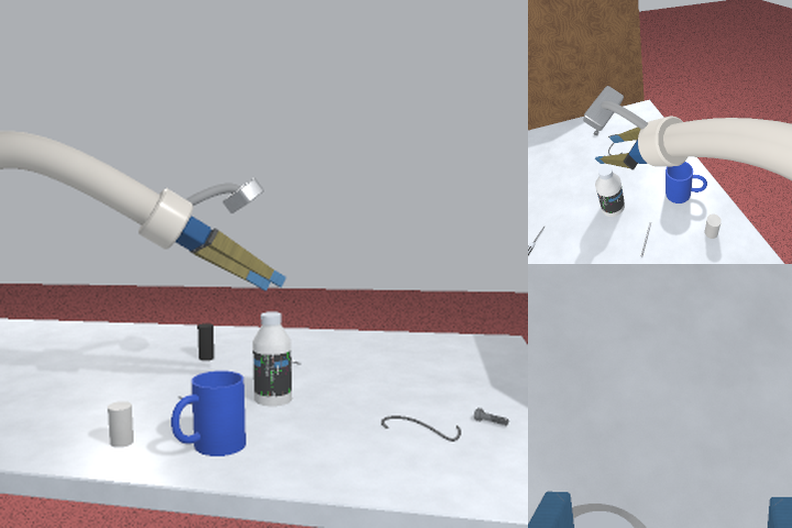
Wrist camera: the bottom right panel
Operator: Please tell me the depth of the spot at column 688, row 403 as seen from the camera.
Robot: 13.4 inches
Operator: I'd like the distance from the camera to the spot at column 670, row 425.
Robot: 13.0 inches
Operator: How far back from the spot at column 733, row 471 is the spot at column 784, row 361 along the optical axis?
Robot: 2.1 inches
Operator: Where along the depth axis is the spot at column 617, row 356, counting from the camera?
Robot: 13.8 inches
